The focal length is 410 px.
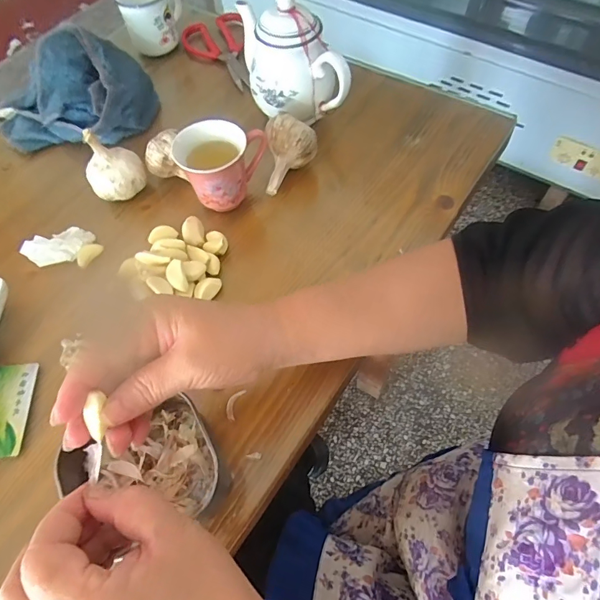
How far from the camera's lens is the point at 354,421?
1.068m

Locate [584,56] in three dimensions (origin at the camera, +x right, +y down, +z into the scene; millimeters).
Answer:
(698, -584, 1059)

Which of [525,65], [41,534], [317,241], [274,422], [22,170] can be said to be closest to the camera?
[41,534]

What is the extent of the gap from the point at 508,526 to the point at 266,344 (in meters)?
0.192

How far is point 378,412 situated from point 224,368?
0.897m

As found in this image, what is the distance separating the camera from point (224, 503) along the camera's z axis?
31.1 centimetres

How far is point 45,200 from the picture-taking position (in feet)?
1.715

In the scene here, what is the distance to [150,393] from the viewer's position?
0.243 m

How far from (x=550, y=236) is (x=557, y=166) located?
118.3 cm

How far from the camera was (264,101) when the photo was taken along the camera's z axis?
0.495 metres

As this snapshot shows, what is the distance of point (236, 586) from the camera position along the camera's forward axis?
203mm

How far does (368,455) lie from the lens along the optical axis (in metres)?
1.017

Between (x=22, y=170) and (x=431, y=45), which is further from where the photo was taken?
(x=431, y=45)

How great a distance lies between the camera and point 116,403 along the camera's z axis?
0.238 meters

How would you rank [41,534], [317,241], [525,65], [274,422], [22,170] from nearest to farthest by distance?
1. [41,534]
2. [274,422]
3. [317,241]
4. [22,170]
5. [525,65]

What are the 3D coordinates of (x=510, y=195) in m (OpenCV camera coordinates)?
(0.735, -0.350, 1.461)

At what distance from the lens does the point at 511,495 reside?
247mm

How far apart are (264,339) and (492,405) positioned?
38.87 inches

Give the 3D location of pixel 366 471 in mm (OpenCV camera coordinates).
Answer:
(170, 442, 993)

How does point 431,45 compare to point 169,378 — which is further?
point 431,45

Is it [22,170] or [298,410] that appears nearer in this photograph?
[298,410]

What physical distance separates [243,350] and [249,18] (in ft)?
1.381

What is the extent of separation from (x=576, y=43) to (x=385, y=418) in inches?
40.89
